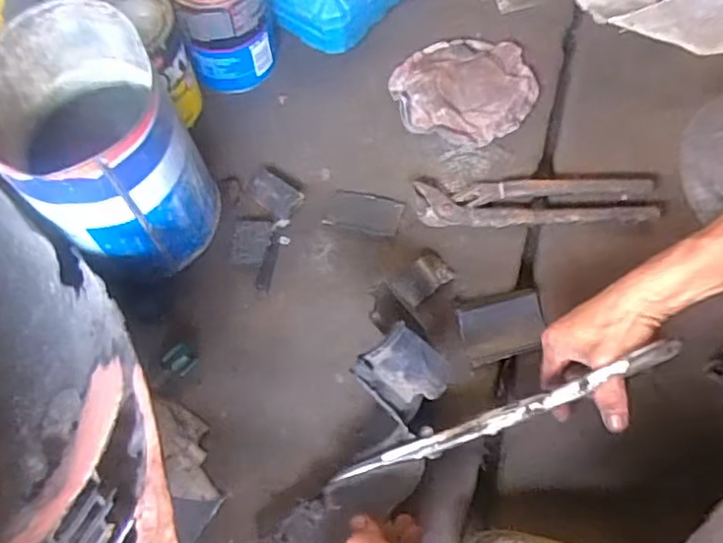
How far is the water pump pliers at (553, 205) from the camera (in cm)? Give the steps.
Edge pixels: (416, 205), (662, 202)
True size across the line of sight ≈ 25.3 cm
Size in the image = √((662 - 416)² + (205 - 202)²) = 246 px
Focal length ≈ 620 px
Depth = focal length × true size / size in the image = 620 × 25.3 / 246 = 63.8 cm
